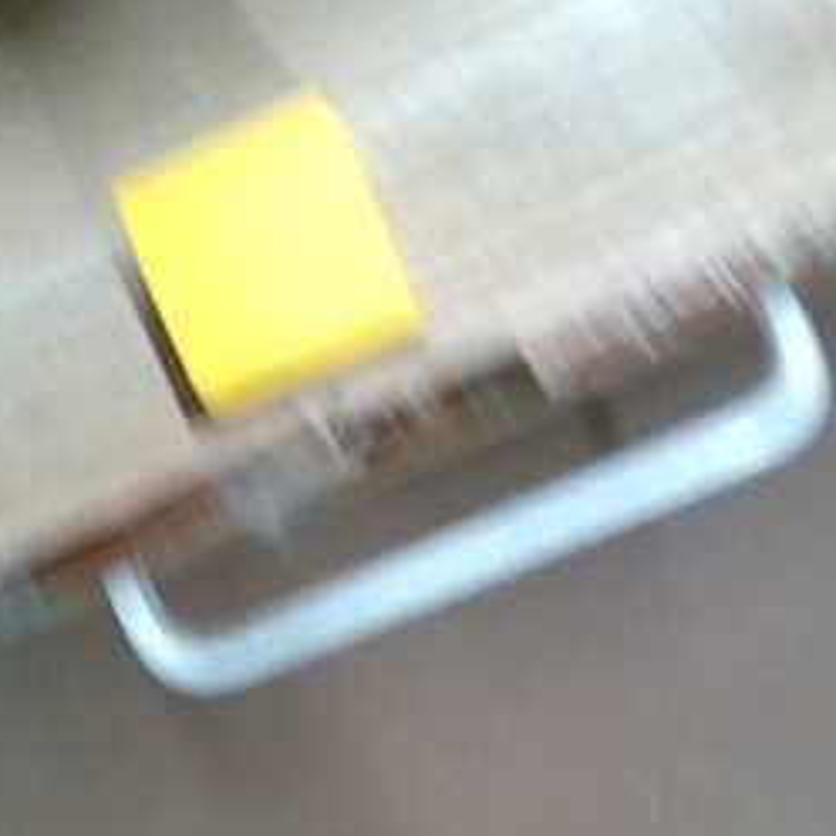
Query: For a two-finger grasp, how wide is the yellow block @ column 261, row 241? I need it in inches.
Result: Approximately 2.0in.
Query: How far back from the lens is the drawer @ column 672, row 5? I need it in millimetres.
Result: Around 304mm.
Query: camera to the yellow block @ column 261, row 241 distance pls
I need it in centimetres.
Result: Its depth is about 26.7cm.
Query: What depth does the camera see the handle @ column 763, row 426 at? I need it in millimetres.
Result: The depth is 291mm.
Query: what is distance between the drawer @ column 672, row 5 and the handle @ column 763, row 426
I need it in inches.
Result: Straight line: 4.0in.
